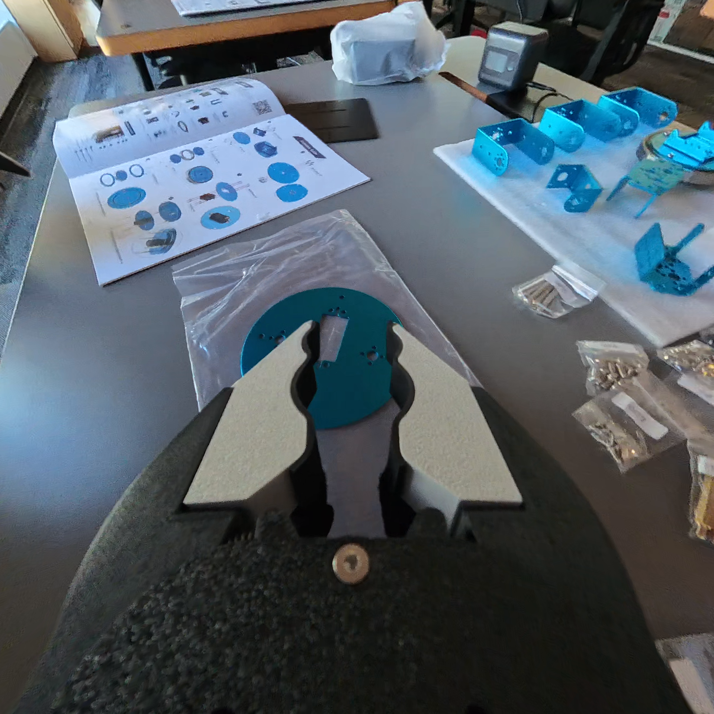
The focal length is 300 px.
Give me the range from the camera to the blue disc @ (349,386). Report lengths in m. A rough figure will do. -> The blue disc @ (349,386) sits 0.20 m from the camera.
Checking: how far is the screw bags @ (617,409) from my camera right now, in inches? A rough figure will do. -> Relative to the camera, the screw bags @ (617,409) sits at a depth of 7 in.
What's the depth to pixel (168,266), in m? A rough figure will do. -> In camera coordinates, pixel (168,266) has a depth of 0.27 m.
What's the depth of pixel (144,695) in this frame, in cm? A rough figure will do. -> Pixel (144,695) is at a depth of 4 cm.
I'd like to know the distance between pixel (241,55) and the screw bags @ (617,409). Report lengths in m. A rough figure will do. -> Straight-line distance, pixel (241,55) to the screw bags @ (617,409): 1.15 m.
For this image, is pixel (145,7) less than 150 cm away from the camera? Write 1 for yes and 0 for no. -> 1
